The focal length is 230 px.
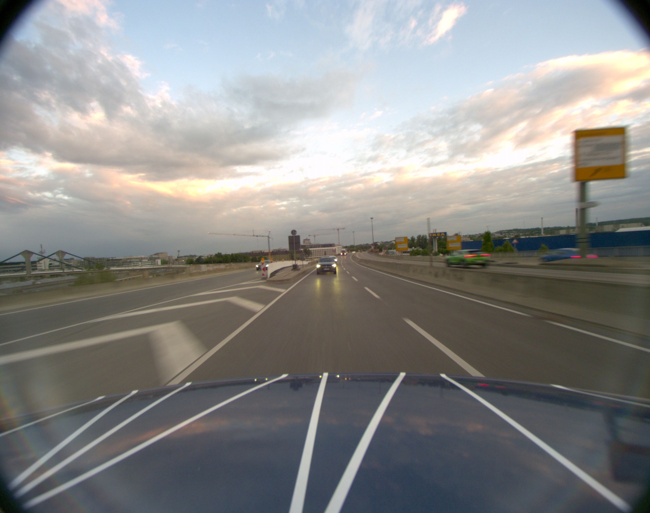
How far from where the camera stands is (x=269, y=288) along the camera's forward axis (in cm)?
1290

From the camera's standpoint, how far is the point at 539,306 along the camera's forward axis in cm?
625

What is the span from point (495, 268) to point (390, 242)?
43197mm

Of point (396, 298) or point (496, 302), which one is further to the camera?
point (396, 298)

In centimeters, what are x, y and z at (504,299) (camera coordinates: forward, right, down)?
(747, 584, 134)

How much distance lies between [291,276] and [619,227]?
121m

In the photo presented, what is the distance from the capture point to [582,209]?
13.6 meters

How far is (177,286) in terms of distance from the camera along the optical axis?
15.9m

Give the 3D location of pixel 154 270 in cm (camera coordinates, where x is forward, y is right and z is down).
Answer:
(1984, -1493, 103)

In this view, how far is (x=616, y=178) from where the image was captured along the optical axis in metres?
13.3

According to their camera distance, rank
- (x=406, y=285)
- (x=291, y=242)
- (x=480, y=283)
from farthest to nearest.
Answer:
(x=291, y=242), (x=406, y=285), (x=480, y=283)

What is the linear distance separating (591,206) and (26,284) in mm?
30697

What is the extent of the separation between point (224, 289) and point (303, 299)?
6.30m

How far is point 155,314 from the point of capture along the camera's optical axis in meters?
7.49

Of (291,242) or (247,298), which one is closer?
(247,298)

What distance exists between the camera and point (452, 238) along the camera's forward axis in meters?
56.1

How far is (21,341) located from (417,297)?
11.6 metres

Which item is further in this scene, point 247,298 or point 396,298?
point 247,298

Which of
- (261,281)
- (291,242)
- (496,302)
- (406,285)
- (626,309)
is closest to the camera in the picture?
(626,309)

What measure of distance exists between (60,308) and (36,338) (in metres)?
4.99

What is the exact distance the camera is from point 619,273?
38.6 feet

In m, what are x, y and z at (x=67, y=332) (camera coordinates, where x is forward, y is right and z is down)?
(5.87, -6.65, 1.88)

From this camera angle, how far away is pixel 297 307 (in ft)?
25.5
